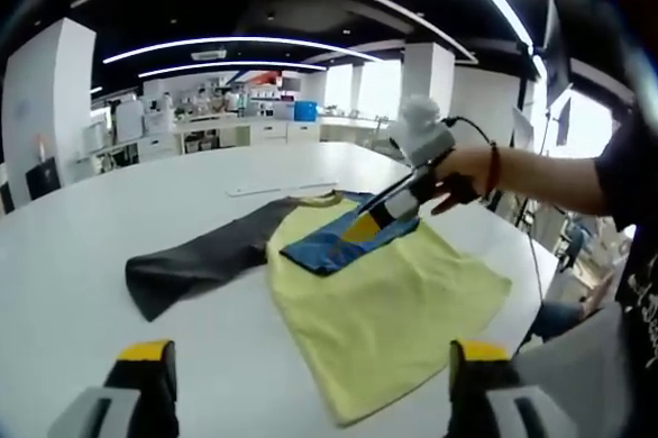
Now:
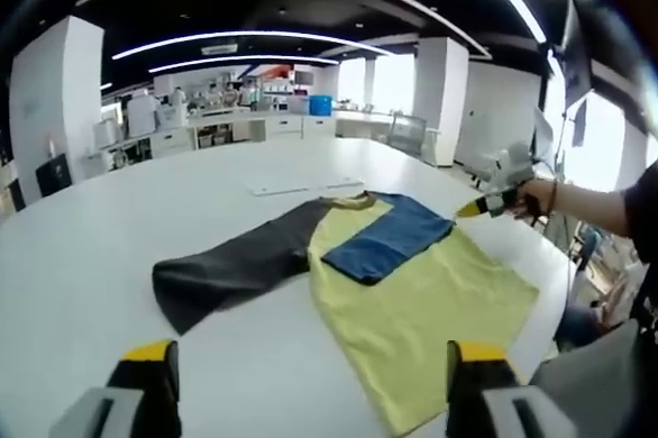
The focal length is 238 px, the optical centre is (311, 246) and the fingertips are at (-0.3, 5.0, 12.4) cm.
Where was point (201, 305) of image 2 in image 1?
[167, 295]
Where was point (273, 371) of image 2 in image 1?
[226, 354]
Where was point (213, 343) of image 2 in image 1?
[177, 329]
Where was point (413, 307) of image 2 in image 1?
[370, 297]
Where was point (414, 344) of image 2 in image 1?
[367, 332]
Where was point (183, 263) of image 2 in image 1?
[154, 258]
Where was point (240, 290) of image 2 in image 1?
[203, 280]
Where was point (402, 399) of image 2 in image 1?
[352, 386]
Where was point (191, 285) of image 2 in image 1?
[159, 277]
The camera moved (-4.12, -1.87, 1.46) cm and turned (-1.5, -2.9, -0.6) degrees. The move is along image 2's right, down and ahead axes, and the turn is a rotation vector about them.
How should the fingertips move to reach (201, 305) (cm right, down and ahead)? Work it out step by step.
In image 1: (167, 295)
Lens distortion: large, but it mostly cancels out here
With the camera's turn undone = (167, 295) rotated by (1.5, 2.9, 0.6) degrees = (183, 286)
Parallax in y = 286 - 305 = -19 px
Pixels from centre = 286 - 246 = 40 px
Depth = (focal length × move down - pixels from centre × move ahead) / parallax = (238 × (-1.87) - 40 × 1.46) / (-19) = (-445.06 - 58.4) / (-19) = -503.46 / (-19) = 26.5 cm
Right of the camera ≈ -13.6 cm
Down from the camera ≈ 7.3 cm
From the fingertips = (right, down, depth) - fingertips = (-13.6, 7.3, 26.5) - (-0.3, 5.0, 12.4) = (-13.3, 2.3, 14.1) cm
Between the fingers? no
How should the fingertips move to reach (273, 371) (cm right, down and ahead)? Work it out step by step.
In image 1: (226, 354)
Lens distortion: too large to triangulate
Depth by eye ≈ 20.9 cm
Right of the camera ≈ -3.7 cm
Down from the camera ≈ 12.2 cm
From the fingertips = (right, down, depth) - fingertips = (-3.7, 12.2, 20.9) - (-0.3, 5.0, 12.4) = (-3.4, 7.2, 8.5) cm
Between the fingers? no
